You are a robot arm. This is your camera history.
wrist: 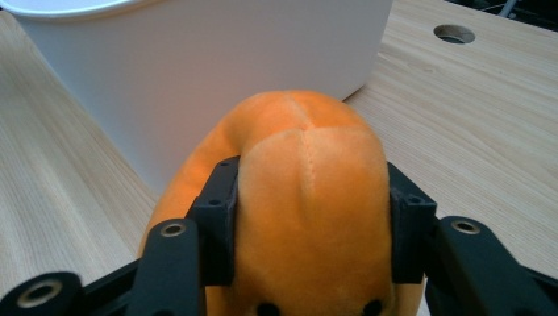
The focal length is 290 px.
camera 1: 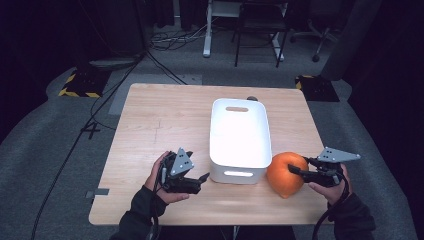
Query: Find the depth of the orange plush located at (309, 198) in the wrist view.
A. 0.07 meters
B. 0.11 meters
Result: A
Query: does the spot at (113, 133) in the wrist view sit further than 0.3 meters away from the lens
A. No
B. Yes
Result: A
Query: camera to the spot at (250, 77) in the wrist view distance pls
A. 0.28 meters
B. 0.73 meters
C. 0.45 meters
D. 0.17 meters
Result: D
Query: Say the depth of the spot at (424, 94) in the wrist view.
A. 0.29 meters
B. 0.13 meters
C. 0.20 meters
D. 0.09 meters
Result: A
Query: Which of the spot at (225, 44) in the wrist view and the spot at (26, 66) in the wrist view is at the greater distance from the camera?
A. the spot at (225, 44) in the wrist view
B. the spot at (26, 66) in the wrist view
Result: B
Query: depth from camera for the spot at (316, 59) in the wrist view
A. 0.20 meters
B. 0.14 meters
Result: A
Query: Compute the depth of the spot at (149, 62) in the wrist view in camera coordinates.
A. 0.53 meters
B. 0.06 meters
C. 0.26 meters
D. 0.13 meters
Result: D
